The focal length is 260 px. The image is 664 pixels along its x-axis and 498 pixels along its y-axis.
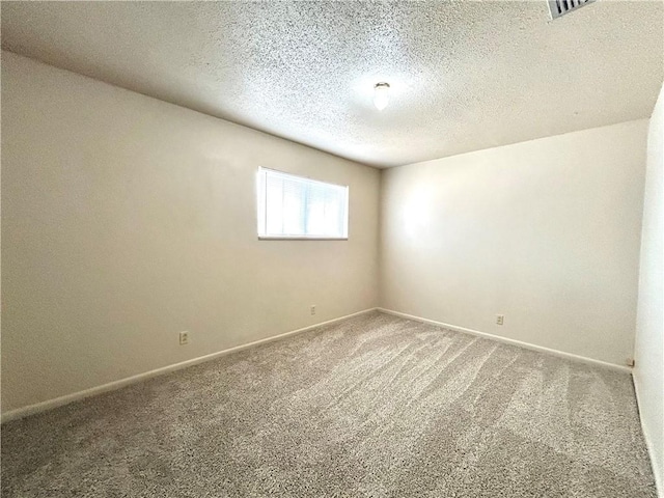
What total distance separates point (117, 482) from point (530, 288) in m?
3.76

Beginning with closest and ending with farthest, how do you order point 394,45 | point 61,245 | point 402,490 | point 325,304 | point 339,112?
1. point 402,490
2. point 394,45
3. point 61,245
4. point 339,112
5. point 325,304

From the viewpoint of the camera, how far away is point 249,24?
139 centimetres

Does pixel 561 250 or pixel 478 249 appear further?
pixel 478 249

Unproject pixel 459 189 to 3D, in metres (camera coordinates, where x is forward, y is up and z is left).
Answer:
(3.51, 0.79, -1.69)

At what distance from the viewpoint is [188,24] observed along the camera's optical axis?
140 centimetres

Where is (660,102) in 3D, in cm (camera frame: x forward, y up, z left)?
(182, 101, -227)

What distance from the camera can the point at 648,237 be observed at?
1996 mm

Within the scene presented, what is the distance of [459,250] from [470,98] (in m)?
1.97

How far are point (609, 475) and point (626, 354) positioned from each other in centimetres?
172

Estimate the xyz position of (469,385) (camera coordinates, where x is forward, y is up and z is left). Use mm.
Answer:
(2197, -1137, -1146)

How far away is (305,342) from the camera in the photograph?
10.0 ft

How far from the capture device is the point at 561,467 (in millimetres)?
1412

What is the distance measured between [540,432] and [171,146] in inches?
136

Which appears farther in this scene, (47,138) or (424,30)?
(47,138)

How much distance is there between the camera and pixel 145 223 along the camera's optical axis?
2180 mm

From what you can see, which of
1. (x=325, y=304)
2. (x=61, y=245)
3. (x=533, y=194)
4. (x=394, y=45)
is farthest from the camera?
(x=325, y=304)

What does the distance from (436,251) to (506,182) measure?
1188 millimetres

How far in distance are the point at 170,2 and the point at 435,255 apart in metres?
3.58

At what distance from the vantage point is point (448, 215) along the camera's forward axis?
142 inches

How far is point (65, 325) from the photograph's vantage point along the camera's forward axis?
186 cm

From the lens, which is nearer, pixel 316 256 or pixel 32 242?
pixel 32 242

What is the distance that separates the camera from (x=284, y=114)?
2447 mm
